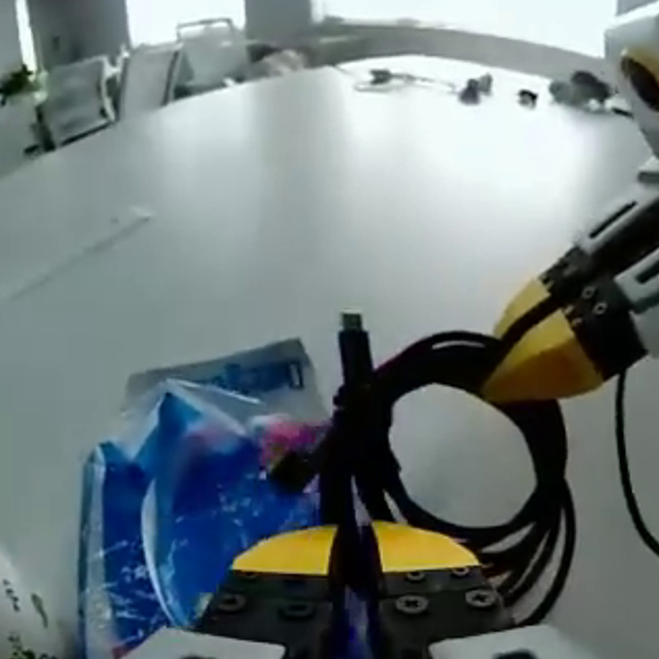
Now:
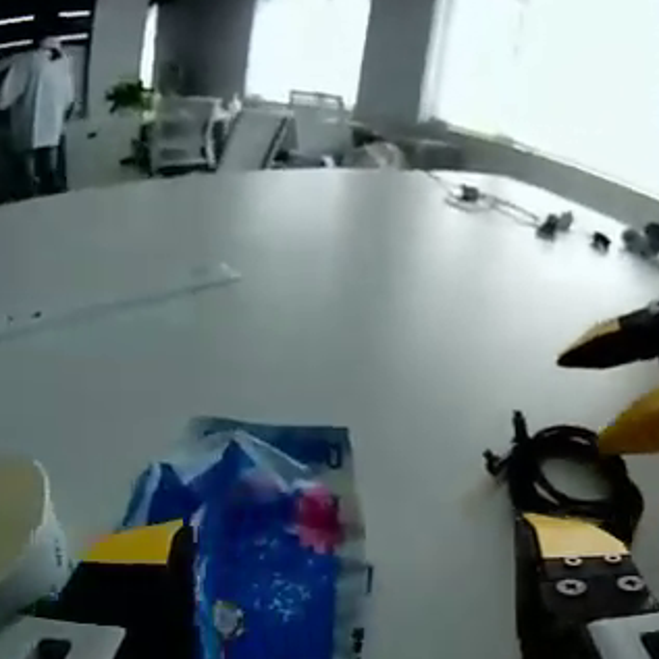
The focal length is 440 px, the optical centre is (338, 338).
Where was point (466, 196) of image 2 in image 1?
[377, 79]
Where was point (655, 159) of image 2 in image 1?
[565, 6]
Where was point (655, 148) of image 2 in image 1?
out of view
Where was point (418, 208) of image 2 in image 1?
[330, 101]
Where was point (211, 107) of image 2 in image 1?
[99, 66]
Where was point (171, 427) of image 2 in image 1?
[111, 395]
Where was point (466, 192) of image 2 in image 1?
[377, 75]
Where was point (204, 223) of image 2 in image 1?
[109, 174]
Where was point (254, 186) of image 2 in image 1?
[156, 123]
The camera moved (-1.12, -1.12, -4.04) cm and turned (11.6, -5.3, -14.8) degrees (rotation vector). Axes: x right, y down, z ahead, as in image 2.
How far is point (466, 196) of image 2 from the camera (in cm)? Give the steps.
Match in image 1: (377, 79)
Lens distortion: too large to triangulate
Estimated depth ≈ 111.1 cm
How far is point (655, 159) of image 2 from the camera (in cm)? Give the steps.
Match in image 1: (565, 6)
Lens distortion: too large to triangulate
Estimated depth ≈ 157.4 cm
